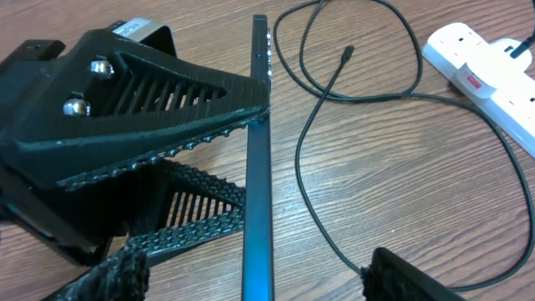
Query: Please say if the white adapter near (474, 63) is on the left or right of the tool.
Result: right
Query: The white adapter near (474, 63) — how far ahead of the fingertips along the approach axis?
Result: approx. 27.4 cm
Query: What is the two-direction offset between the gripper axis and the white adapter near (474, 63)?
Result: right: 24.0 cm, up: 2.7 cm
